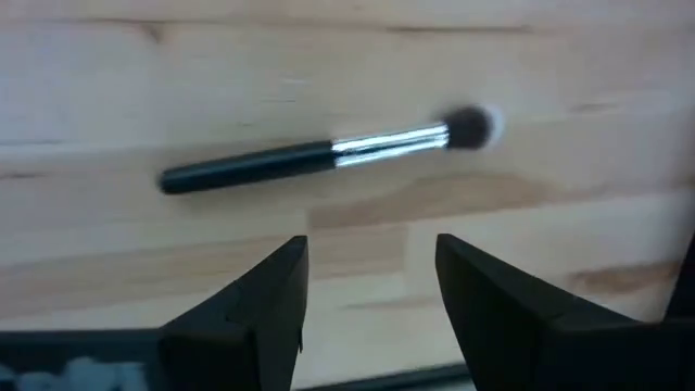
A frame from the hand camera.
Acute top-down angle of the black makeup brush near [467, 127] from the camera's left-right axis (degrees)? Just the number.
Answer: 5
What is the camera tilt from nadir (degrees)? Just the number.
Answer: 26
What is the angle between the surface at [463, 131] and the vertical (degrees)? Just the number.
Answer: 90
